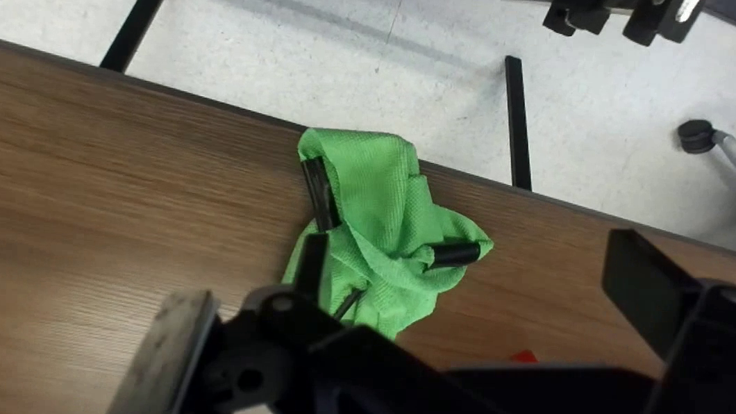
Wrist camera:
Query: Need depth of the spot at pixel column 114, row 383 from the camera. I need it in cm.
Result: 41.0 cm.
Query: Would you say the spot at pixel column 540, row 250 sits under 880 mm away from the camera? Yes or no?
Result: Yes.
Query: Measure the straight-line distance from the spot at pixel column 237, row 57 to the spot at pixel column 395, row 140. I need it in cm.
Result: 81.1 cm.
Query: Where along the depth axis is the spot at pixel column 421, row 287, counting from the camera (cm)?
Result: 34.5 cm.
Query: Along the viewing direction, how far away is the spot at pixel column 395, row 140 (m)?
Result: 0.326 m.
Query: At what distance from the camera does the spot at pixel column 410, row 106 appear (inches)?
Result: 43.2 in.
